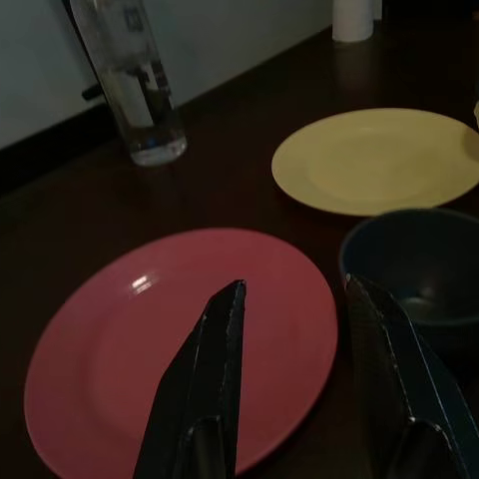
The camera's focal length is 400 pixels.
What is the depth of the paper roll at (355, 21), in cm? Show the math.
Actual size ≈ 7.1 cm
Edge pixels: (333, 21), (372, 21)
Apparent size = 372 − 333 = 39 px
Depth = focal length × actual size / apparent size = 400 × 7.1 / 39 = 72.8 cm
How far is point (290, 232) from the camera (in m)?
0.342
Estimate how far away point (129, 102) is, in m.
0.441
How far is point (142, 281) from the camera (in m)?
0.314
